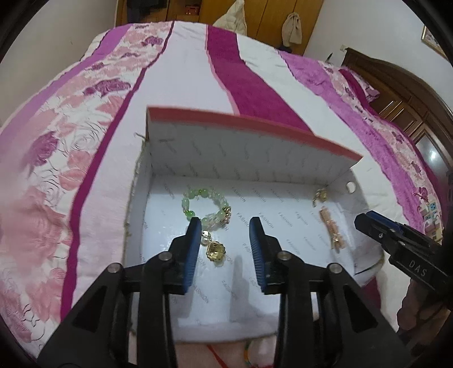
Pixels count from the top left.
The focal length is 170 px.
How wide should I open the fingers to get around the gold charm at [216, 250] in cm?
roughly 1.7 cm
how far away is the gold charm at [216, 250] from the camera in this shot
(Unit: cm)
roughly 14.6 cm
